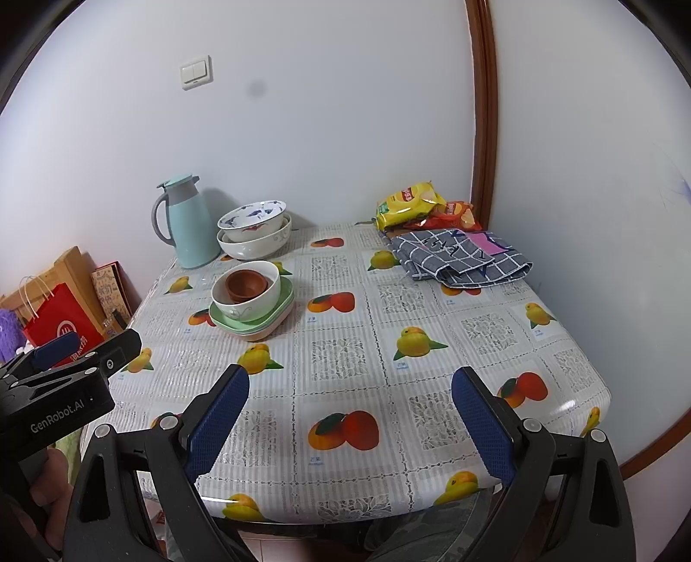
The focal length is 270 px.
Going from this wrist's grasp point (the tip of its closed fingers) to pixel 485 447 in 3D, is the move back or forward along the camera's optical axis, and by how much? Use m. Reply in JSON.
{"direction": "back", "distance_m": 0.052}

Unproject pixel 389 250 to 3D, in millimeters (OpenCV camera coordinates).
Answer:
(90, -105, 615)

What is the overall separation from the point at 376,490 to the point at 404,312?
28.9 cm

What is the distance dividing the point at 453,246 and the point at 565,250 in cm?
28.6

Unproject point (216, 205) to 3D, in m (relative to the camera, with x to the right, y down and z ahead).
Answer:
(-0.391, -0.259, 0.670)

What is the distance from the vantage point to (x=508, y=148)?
0.572 m

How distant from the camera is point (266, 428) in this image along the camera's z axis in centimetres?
28.9

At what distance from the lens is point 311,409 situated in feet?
1.017

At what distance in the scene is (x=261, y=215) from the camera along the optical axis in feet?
2.229

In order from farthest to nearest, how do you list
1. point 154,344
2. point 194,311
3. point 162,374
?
1. point 194,311
2. point 154,344
3. point 162,374

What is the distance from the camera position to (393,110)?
0.595m

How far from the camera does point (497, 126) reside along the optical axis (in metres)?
0.579

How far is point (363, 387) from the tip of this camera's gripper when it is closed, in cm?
22.2

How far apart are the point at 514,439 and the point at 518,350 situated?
35.8 centimetres

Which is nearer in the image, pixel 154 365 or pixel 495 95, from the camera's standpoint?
pixel 154 365

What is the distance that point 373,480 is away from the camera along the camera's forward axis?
0.235 m

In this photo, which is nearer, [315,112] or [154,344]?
[154,344]

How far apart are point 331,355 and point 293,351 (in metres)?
0.059

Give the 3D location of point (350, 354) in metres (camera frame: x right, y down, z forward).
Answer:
(-0.002, 0.086, 0.380)

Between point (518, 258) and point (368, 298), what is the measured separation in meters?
0.329

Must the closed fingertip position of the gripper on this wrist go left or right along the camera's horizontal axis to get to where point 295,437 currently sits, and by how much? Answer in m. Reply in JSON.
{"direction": "left", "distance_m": 0.067}

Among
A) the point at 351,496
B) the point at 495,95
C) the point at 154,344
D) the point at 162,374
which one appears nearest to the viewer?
the point at 351,496

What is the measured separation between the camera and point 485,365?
343 millimetres

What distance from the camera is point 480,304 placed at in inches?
17.34

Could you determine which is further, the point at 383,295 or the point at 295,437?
the point at 383,295

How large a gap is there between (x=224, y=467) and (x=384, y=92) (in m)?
0.848

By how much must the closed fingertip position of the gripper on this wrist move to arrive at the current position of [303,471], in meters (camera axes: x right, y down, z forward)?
(-0.054, 0.159, 0.116)
